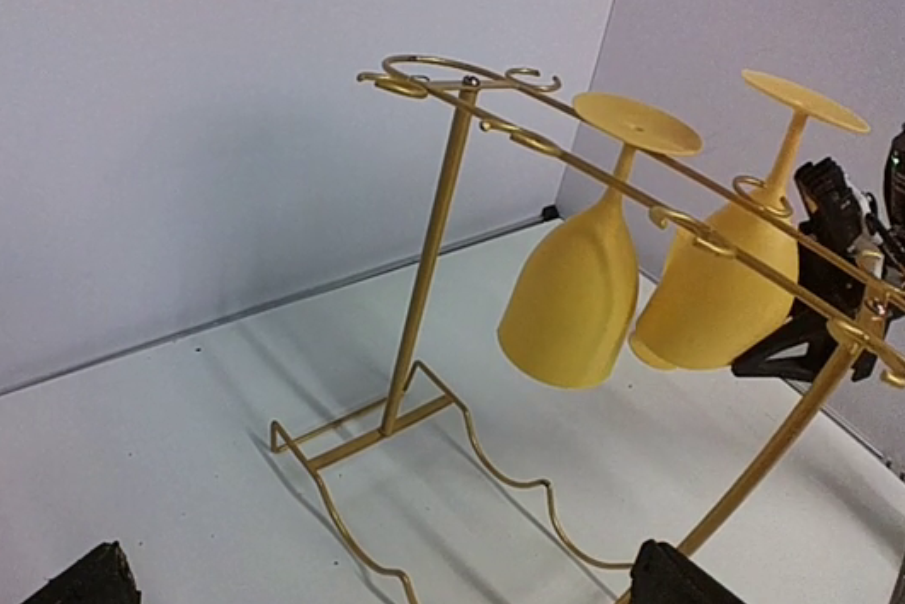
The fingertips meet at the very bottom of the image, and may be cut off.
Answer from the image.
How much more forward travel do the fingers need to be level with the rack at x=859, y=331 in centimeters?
approximately 7.4 cm

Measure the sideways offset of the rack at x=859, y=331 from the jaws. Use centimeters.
right 16.5 cm

